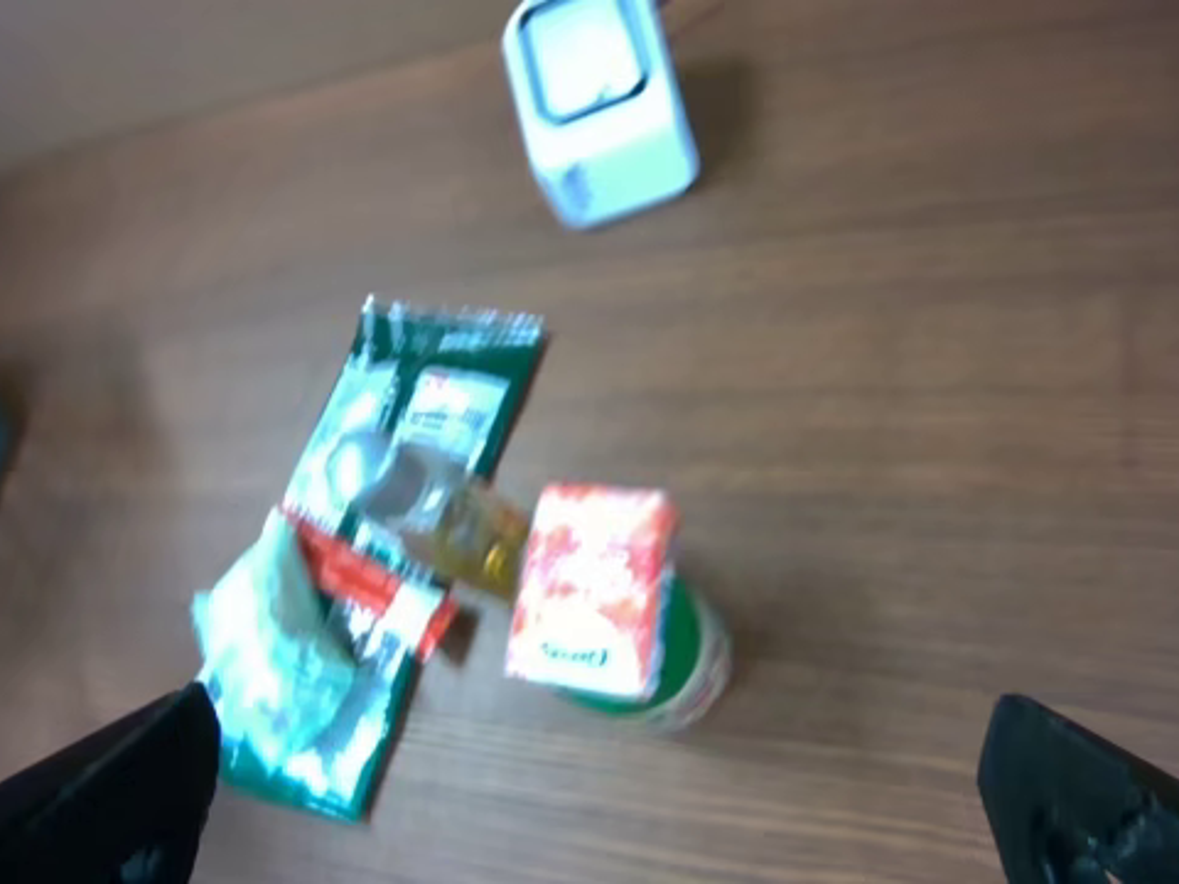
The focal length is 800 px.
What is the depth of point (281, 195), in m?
0.650
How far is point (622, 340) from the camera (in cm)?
46.6
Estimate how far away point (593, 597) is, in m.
0.290
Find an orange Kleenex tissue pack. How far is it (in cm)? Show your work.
Pixel: (598, 553)
Endpoints: (578, 689), (612, 488)
Span in pixels = √((612 - 578)² + (689 - 488)²) = 204 px
Actual span ≈ 7.4 cm
Distance from the camera = focal length × actual span / span in pixels = 800 × 7.4 / 204 = 29.0 cm
